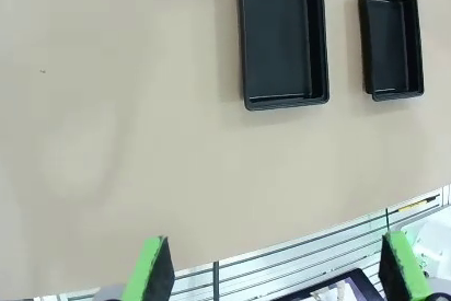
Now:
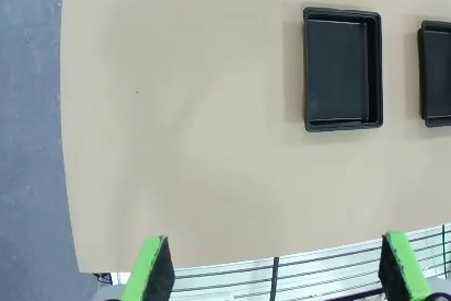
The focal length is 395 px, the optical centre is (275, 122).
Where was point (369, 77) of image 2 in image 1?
[310, 47]
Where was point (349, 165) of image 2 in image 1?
[294, 148]
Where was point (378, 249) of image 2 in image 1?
[320, 239]
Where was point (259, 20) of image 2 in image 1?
out of view
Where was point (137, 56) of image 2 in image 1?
[43, 28]
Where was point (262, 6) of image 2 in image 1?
out of view
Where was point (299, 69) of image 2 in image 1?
[233, 39]
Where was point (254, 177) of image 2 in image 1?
[188, 169]
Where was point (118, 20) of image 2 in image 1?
out of view
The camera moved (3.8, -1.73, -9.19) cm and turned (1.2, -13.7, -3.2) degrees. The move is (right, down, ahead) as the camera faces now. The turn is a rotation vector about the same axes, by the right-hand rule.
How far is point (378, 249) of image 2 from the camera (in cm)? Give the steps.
In image 1: (320, 239)
Lens distortion: too large to triangulate
Depth: about 85.2 cm
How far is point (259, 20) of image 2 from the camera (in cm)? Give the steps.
In image 1: out of view, so can't triangulate
Depth: about 58.9 cm
